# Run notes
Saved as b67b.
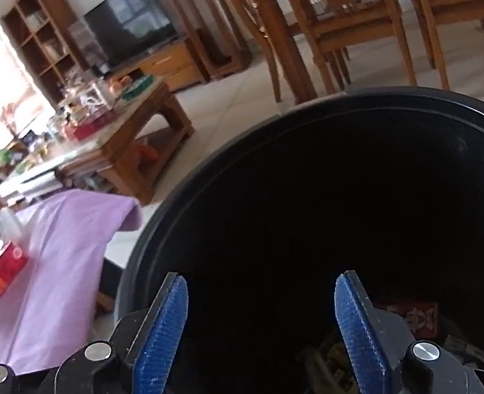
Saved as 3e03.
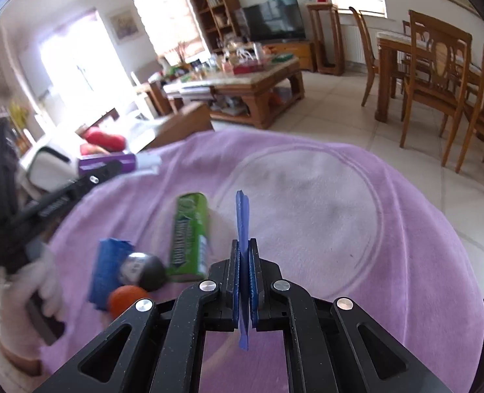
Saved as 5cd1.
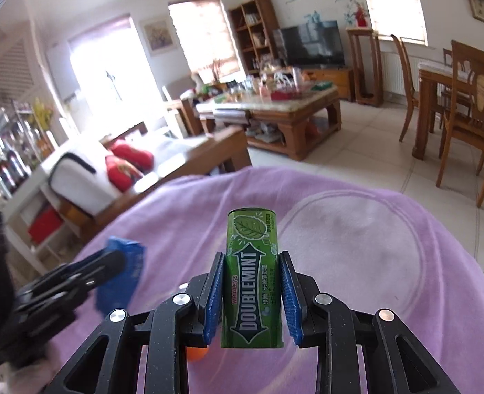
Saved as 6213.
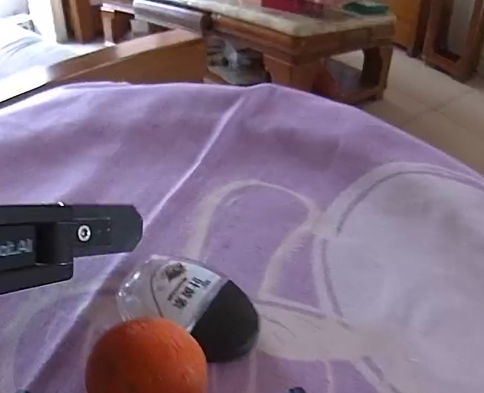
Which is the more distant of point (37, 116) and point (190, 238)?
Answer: Point (37, 116) is more distant.
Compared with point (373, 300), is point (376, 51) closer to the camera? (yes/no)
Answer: No.
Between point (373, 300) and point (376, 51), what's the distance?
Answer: Just about 6.7 ft.
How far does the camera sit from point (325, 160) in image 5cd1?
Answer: Estimated at 5.1 ft.
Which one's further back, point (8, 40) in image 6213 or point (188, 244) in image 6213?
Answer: The more distant is point (8, 40) in image 6213.
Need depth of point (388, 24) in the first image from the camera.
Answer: Around 4.3 ft.
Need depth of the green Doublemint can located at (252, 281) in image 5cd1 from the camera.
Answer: Close to 0.3 ft.
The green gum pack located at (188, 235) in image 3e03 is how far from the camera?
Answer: Roughly 0.5 ft.
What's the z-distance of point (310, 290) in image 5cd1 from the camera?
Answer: It's 0.3 ft away.
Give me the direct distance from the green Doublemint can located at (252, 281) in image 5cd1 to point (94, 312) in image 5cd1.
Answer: Close to 0.8 ft.
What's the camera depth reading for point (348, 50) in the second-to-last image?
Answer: Maybe 7.2 ft.
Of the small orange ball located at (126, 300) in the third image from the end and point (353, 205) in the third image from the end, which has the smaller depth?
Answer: the small orange ball located at (126, 300) in the third image from the end
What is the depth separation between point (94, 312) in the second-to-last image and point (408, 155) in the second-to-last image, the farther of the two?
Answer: Around 3.8 ft, I think.
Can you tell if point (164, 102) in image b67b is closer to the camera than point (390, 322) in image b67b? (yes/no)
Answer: No.
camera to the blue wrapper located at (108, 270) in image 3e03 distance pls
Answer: Depth: 0.5 ft.
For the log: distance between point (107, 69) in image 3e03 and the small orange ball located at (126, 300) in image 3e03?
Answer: It comes to 11.7 ft.
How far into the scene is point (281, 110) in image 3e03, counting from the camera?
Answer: 5.4 ft, roughly.
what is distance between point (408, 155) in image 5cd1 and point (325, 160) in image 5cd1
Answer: It's about 2.5 ft.
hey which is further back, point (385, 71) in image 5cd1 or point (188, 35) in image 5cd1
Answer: Point (188, 35) in image 5cd1 lies farther out.
